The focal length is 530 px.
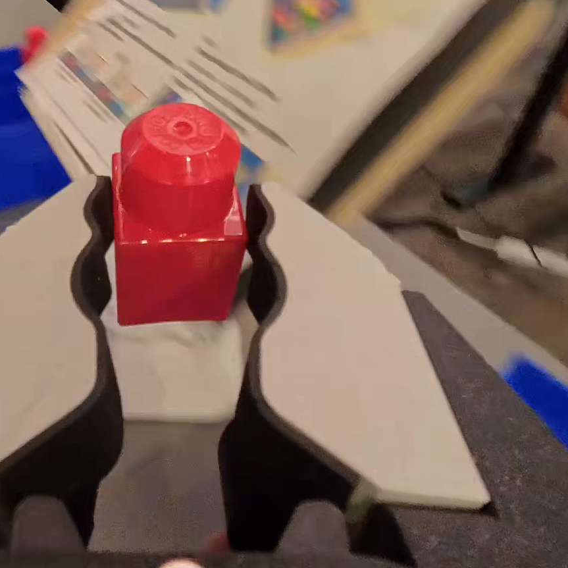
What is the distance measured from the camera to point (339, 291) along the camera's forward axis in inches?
3.79

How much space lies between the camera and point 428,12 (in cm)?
23.7

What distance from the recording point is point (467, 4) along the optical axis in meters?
0.230

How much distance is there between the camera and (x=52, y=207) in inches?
4.04

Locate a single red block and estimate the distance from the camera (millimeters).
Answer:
(178, 257), 122 millimeters

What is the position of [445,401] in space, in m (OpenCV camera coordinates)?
(0.020, 0.015, 0.081)

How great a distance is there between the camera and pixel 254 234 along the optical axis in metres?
0.125

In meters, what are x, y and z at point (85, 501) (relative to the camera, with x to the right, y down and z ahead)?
(-0.130, 0.137, 0.334)

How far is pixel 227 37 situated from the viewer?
0.975 feet

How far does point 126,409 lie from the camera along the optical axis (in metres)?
0.388

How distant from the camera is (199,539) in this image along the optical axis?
343 millimetres
